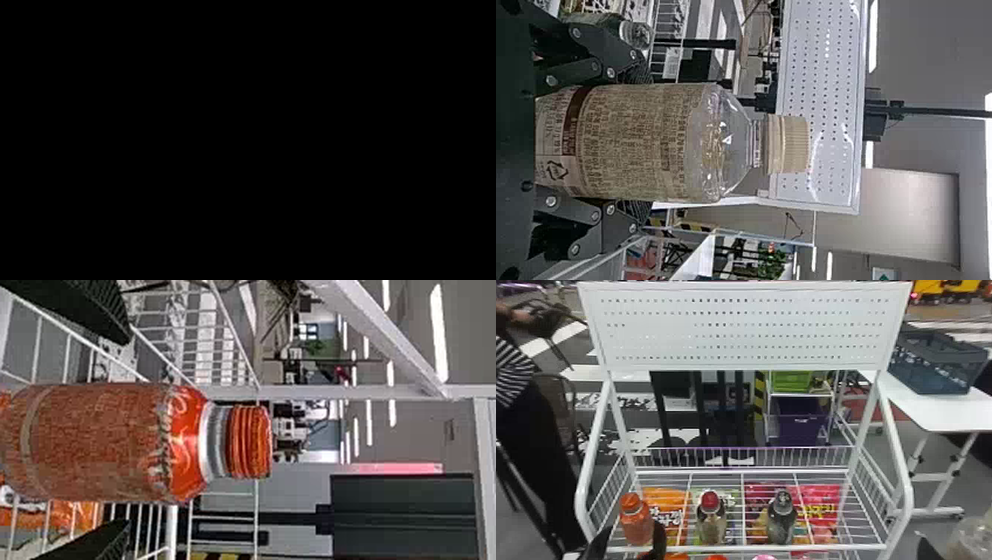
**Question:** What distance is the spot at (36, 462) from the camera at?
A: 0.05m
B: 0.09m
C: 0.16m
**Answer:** C

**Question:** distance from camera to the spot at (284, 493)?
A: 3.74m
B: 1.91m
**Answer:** B

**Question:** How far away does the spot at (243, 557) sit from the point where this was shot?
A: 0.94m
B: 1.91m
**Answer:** B

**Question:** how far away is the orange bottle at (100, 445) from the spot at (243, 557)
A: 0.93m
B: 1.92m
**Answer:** B

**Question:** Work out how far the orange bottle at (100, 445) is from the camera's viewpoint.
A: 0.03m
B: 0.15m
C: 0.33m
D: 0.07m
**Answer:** B

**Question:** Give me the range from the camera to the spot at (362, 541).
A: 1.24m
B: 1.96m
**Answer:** A

